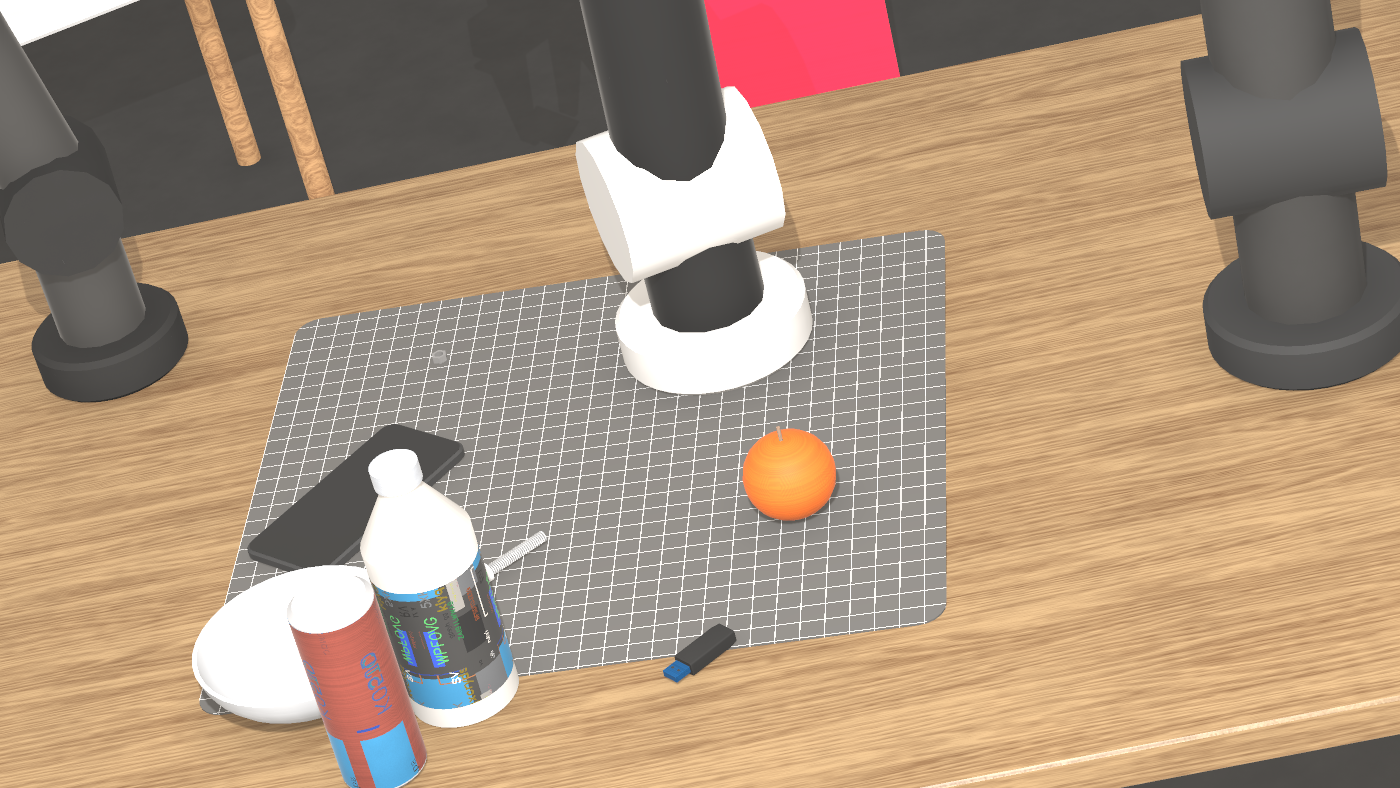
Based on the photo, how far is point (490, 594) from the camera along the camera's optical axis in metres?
2.15

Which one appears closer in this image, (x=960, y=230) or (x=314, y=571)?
(x=314, y=571)

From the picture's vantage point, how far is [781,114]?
2.70 m

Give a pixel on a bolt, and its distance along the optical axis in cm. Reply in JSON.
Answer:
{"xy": [514, 554], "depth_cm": 229.4}

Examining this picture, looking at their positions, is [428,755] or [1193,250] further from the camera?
[1193,250]

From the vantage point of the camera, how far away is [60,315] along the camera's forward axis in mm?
2558

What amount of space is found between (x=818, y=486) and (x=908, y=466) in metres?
0.08

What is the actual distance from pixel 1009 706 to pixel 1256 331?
0.35m

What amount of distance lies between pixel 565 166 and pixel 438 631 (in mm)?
659

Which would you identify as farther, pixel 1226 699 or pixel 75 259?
pixel 75 259

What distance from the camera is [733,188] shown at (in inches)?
92.47

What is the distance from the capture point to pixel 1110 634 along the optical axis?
2118 mm

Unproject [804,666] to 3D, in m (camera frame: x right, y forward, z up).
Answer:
(0.063, 2.154, -0.165)

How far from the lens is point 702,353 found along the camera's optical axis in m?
2.39

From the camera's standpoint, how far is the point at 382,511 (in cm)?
210.8

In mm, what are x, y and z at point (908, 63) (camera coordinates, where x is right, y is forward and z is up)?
(238, 4045, 377)

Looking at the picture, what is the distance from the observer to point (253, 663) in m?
2.26

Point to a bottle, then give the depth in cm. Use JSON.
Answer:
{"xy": [435, 598], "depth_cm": 211.8}

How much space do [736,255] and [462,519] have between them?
35.7cm
